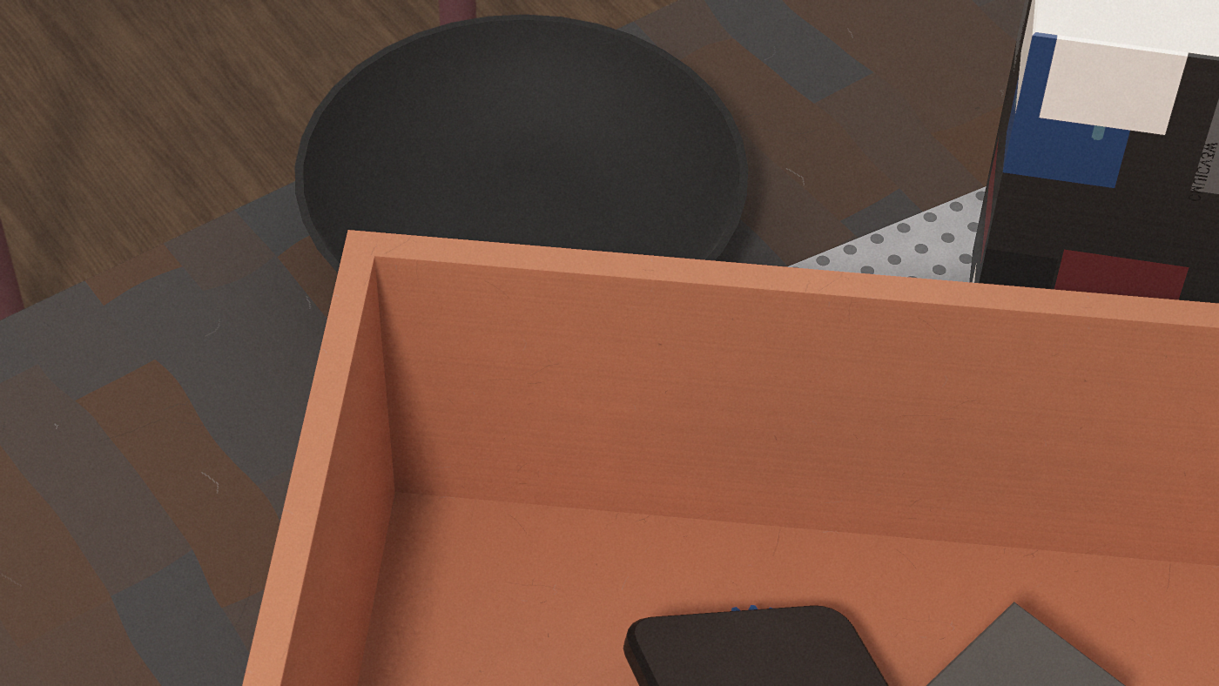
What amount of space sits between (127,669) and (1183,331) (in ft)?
1.12

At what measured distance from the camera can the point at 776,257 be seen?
2.764 ft

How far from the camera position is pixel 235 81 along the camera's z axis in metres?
2.01

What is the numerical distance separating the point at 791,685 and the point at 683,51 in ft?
1.05

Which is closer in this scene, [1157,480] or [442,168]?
[1157,480]

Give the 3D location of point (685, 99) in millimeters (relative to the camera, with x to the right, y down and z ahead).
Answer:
(28, -90, 850)

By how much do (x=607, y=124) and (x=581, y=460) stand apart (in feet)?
0.57

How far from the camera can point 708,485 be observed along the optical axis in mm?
747

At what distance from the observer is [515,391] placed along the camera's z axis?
28.30 inches

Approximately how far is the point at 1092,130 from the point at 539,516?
218mm

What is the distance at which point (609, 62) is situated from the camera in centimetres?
86.5

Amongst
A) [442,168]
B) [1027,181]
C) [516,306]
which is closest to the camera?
[516,306]

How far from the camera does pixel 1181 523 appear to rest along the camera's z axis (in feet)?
2.42

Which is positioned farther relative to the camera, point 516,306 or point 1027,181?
point 1027,181

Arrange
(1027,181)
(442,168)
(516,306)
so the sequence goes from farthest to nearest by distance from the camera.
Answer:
(442,168) → (1027,181) → (516,306)

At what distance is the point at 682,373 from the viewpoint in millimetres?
705

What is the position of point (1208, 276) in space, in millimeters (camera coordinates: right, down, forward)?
(195, -22, 749)

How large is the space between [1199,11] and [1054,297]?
3.99 inches

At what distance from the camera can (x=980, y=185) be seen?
2.848 feet

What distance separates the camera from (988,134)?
886 mm

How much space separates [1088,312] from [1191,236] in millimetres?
87

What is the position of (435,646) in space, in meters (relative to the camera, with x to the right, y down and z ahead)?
(-0.055, 0.096, 0.727)
